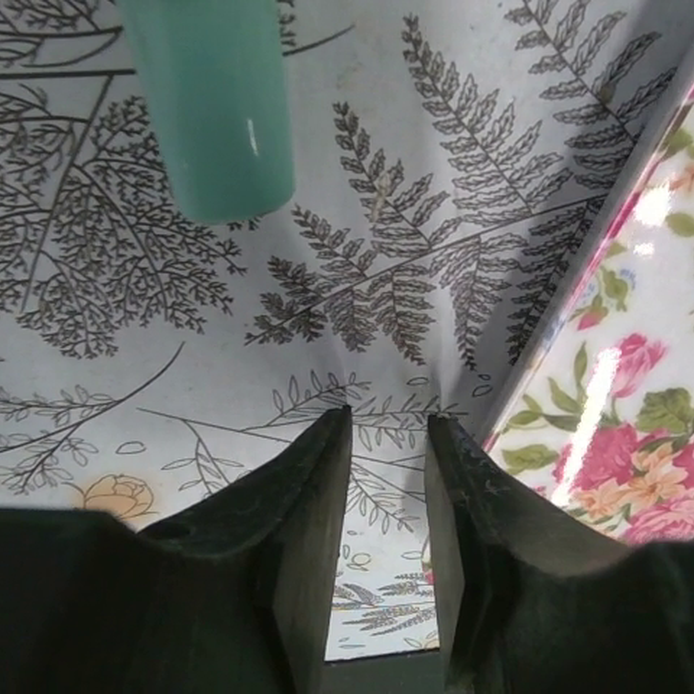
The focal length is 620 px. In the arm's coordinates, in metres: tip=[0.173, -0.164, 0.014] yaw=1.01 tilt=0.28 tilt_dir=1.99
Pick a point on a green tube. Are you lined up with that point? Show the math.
Green tube: pixel (204, 42)
Going straight down, the gripper lands at: (380, 412)
Error right in the image ≈ -0.024 m
Error up in the image ≈ 0.090 m
Image right, in the arm's axes = (cos(yaw), sin(yaw)) = (cos(1.01), sin(1.01)) = (0.532, 0.847)
Image up, in the arm's axes = (-sin(yaw), cos(yaw)) = (-0.847, 0.532)
Move = error right × image right + error up × image up = -0.024 × (0.532, 0.847) + 0.090 × (-0.847, 0.532) = (-0.089, 0.028) m
Target = tip + move = (0.173, -0.164) + (-0.089, 0.028) = (0.084, -0.136) m
Length of the move = √((-0.089)² + 0.028²) = 0.093 m
Lined up (within 0.02 m)? 0.093 ≥ 0.02, so no
